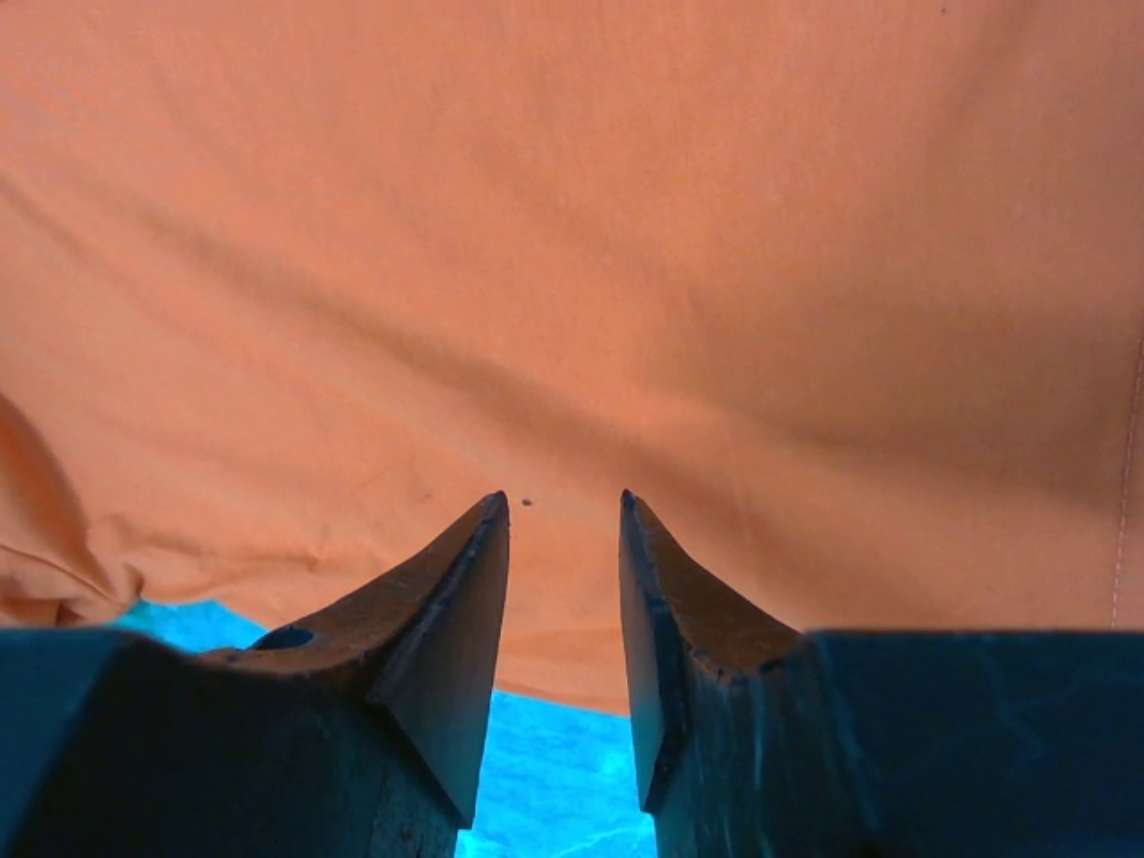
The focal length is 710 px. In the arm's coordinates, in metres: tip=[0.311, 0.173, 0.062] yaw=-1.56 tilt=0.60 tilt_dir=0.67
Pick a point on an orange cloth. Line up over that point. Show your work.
Orange cloth: at (789, 269)
Going straight down, the gripper lands at: (640, 425)
Error right in the picture ≈ 0.034 m
Error up in the picture ≈ 0.045 m
Picture right, in the arm's axes = (cos(yaw), sin(yaw)) = (cos(-1.56), sin(-1.56)) = (0.011, -1.000)
Picture up, in the arm's axes = (-sin(yaw), cos(yaw)) = (1.000, 0.011)
Move = error right × picture right + error up × picture up = 0.034 × (0.011, -1.000) + 0.045 × (1.000, 0.011) = (0.045, -0.034) m
New position = tip + move = (0.311, 0.173) + (0.045, -0.034) = (0.356, 0.139) m
Length of the move = √(0.045² + (-0.034)²) = 0.056 m
Lined up already (within 0.02 m)? 0.056 ≥ 0.02, so no
